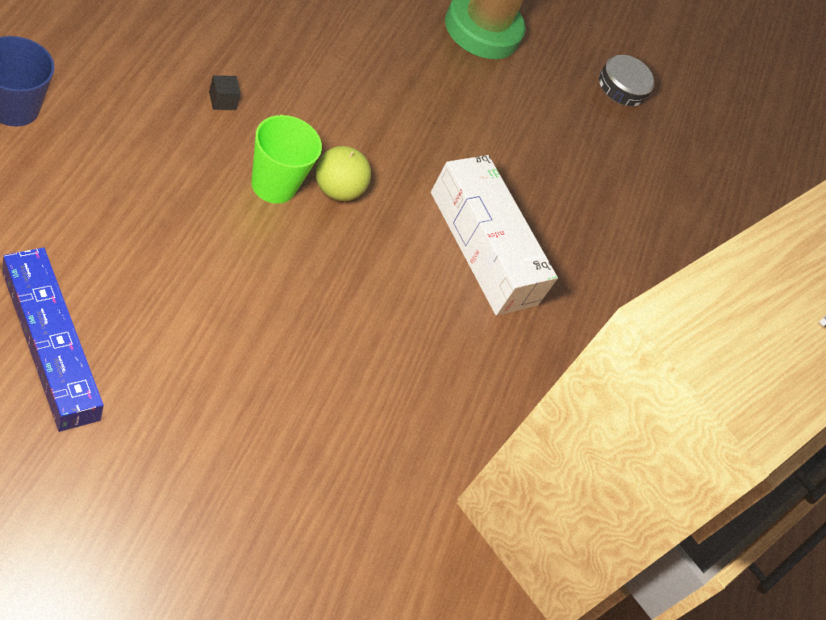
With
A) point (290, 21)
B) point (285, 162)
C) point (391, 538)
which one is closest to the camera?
point (391, 538)

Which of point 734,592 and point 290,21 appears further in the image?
point 290,21

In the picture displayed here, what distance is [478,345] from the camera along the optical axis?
1449mm

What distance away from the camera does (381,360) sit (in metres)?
1.390

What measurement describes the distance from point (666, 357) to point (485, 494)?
35.8 centimetres

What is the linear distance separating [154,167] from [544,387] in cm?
56.9

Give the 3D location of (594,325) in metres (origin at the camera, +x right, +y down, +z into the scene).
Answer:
(0.245, 0.021, 1.529)

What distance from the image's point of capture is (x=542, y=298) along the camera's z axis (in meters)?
1.500

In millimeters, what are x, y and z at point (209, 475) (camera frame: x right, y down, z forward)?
(-222, 180, 1238)

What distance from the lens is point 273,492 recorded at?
125.1 centimetres

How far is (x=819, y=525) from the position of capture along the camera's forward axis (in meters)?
1.465

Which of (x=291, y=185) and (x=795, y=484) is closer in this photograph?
(x=795, y=484)

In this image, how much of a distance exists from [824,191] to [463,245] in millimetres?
502

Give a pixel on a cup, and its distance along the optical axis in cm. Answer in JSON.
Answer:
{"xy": [286, 149], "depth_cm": 147.4}

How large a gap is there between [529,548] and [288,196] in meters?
0.547

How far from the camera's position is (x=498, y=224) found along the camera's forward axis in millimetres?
1481

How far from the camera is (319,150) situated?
4.666 ft

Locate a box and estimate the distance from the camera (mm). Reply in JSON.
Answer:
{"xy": [493, 235], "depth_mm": 1467}

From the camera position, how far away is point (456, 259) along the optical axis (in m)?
1.516
